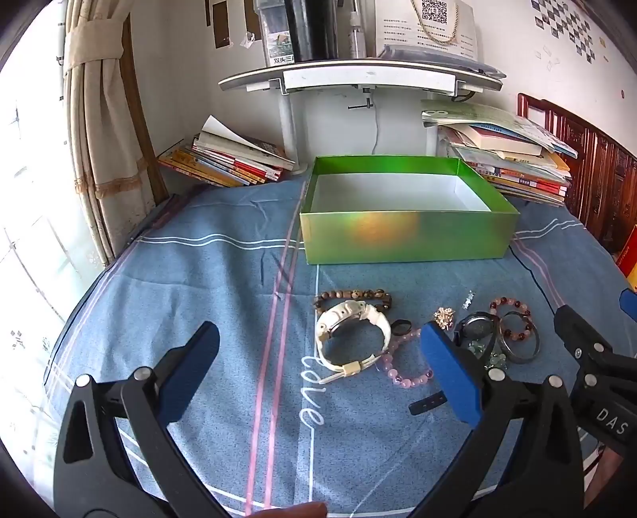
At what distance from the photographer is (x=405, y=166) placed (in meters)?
0.398

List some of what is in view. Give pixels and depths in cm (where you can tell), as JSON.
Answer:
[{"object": "pink bead bracelet", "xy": [401, 369]}, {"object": "brown bead bracelet", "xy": [352, 295]}, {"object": "gold brooch", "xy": [443, 317], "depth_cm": 20.4}, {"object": "white watch", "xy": [352, 337], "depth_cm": 21.6}, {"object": "metal bangle", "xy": [519, 339]}, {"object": "white shelf", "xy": [358, 78], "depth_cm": 26.2}]

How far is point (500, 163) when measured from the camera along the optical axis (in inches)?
13.49

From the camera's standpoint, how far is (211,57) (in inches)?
17.11

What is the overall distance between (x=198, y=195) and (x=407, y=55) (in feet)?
1.694

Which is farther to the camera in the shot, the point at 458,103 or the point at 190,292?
the point at 458,103

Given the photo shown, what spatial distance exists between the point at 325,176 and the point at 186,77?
50.2 centimetres

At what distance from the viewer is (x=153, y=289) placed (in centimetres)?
28.8

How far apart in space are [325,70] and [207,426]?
0.413m

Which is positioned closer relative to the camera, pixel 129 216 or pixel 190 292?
pixel 190 292

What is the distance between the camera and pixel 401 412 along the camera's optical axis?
153 millimetres

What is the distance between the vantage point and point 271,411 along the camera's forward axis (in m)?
0.164

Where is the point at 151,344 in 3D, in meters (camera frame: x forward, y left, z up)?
(0.216, 0.189, -0.103)

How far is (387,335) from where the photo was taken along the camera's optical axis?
0.625ft

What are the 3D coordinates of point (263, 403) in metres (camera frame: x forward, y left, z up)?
(0.169, 0.044, -0.123)

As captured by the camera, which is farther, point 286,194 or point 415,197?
point 286,194

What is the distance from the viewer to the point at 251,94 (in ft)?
1.672
